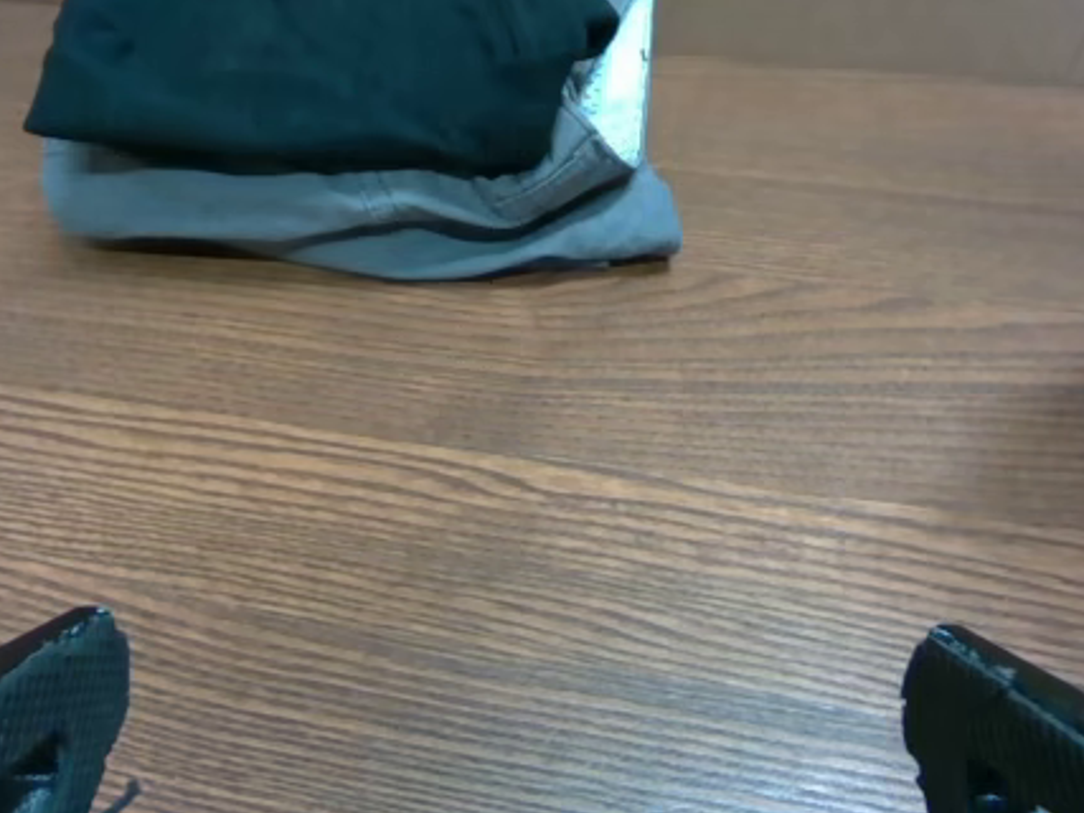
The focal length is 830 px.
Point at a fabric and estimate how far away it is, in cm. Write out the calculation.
Location: (285, 36)
Edge pixels: (54, 40), (608, 40)
Span in the image = 608 - 54 = 554 px
True span ≈ 21.6 cm
Distance from the camera = focal length * true span / span in the image = 830 * 21.6 / 554 = 32.4 cm
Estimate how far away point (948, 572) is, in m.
0.25
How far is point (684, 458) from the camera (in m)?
0.28
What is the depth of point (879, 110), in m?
0.48
